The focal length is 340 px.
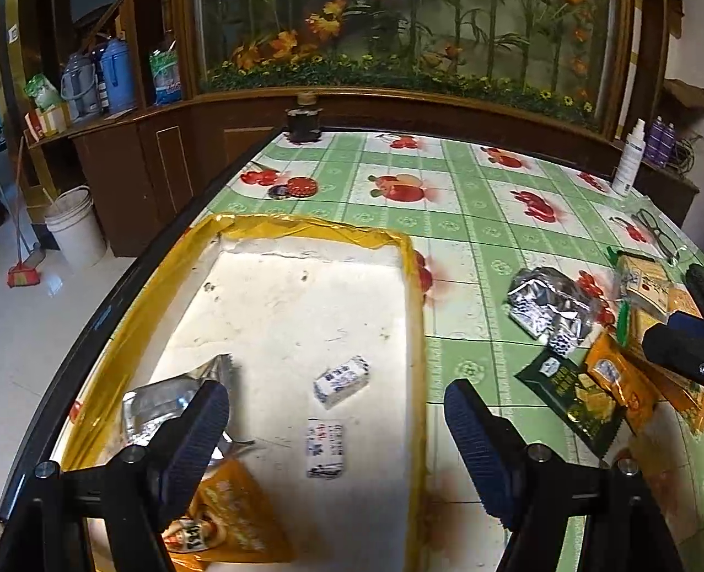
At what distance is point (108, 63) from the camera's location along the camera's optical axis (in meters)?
0.941

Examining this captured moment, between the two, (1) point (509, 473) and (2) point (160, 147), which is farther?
(2) point (160, 147)

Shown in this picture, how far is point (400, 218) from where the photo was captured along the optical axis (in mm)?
380

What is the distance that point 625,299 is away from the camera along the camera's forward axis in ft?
0.873

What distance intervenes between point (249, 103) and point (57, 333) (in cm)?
131.8

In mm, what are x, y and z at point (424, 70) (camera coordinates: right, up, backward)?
(286, 827, -1098)

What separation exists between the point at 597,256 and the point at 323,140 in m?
0.485

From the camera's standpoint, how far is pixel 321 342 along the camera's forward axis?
24.4cm

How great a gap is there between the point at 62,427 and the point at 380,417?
22.7cm

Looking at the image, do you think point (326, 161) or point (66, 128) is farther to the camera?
point (66, 128)

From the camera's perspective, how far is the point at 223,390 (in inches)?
4.23

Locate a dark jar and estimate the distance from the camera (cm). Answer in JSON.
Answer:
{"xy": [304, 125], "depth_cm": 55.7}

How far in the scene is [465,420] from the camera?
9.5cm

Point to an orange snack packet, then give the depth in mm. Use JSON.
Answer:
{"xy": [237, 522], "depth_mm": 131}

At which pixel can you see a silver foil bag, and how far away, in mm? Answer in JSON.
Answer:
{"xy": [160, 406], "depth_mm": 166}

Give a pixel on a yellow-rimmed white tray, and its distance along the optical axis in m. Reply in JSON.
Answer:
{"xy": [410, 285], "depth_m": 0.252}

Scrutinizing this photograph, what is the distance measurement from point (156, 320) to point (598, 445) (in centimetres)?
33.2

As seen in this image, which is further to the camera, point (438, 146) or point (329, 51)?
point (329, 51)

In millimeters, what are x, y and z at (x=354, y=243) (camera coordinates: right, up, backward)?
(2, 38, -300)

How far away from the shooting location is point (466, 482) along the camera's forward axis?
168 millimetres

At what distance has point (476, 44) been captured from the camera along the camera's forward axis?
1.012 metres
